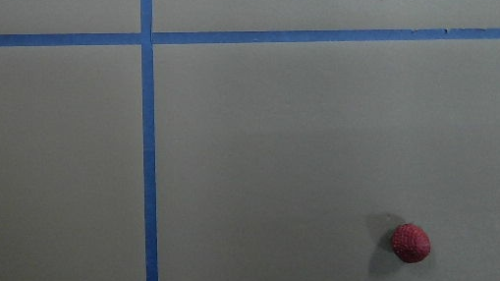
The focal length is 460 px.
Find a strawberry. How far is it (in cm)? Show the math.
Position in the image: (410, 241)
Edge pixels: (411, 224), (411, 262)
Size in pixels = 262 - 224 = 38 px
Actual size ~ 3.0 cm
Distance from the camera = focal length * actual size / size in pixels = 460 * 3.0 / 38 = 36.3 cm
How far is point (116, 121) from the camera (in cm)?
38.0
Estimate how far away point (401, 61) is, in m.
0.402
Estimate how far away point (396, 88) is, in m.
0.401
